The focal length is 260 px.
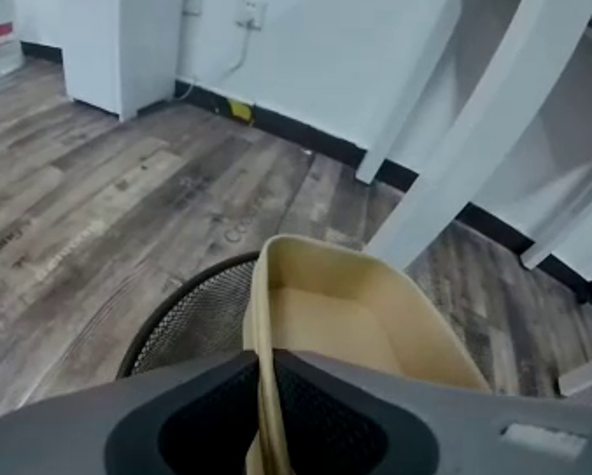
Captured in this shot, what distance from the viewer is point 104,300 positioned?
0.375 meters

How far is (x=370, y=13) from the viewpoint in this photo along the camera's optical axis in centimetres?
58.1

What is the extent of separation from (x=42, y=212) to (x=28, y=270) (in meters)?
0.152

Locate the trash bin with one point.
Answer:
(183,318)

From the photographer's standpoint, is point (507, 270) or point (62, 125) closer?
point (62, 125)

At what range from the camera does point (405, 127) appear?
76.9 centimetres

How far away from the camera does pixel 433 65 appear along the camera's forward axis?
0.573m

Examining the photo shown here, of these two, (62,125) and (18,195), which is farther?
(62,125)

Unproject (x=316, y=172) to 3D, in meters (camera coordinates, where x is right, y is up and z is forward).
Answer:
(0.066, 0.205, 0.822)

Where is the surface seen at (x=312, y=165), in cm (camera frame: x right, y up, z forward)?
(5.7, 23.5, 84.7)

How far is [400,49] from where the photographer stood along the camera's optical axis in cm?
62.8

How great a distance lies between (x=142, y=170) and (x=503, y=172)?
3.703 feet

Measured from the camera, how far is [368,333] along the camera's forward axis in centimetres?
17.8

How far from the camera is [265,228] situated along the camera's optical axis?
1.968ft

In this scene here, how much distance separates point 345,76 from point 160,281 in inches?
29.58

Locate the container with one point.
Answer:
(345, 318)

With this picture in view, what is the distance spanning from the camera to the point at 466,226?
2.987 ft

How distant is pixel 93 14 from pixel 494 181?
4.524 ft
